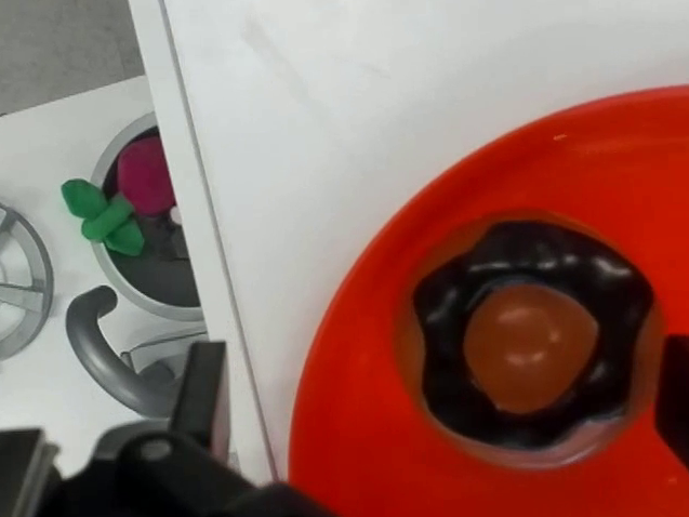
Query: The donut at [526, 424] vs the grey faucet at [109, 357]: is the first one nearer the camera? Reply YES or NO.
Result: YES
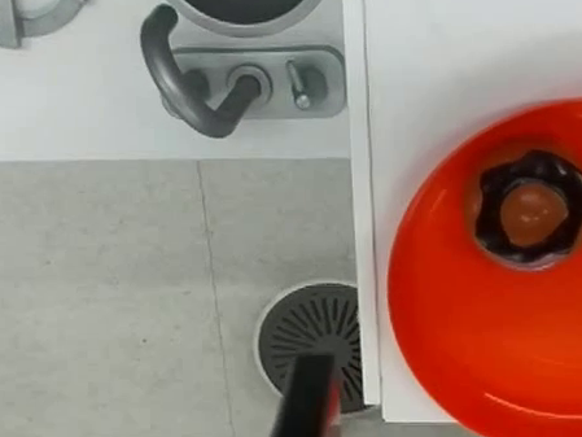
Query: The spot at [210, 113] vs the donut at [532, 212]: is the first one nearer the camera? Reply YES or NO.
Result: NO
